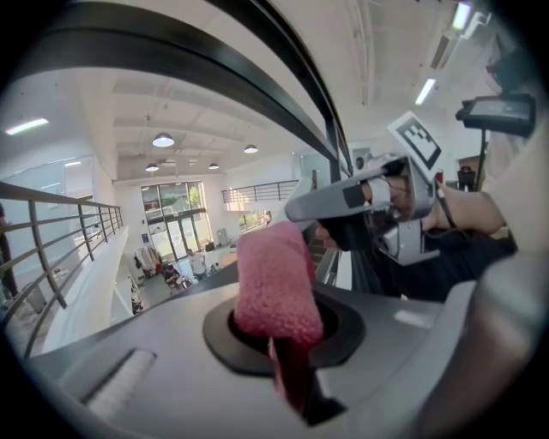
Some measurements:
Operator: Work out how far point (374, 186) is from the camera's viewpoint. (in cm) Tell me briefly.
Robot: Looking through the camera, point (374, 186) is about 10.8 cm away.
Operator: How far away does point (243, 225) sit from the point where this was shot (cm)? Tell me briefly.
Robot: Point (243, 225) is at a depth of 790.4 cm.
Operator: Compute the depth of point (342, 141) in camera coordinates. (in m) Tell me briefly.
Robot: Along the camera's viewing axis, point (342, 141) is 0.696 m out.
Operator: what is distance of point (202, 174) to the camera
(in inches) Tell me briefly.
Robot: Along the camera's viewing axis, point (202, 174) is 247.0 in out.
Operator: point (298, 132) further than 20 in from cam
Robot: no
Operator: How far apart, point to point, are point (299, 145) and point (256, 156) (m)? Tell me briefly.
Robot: The distance of point (299, 145) from point (256, 156) is about 2.149 m.
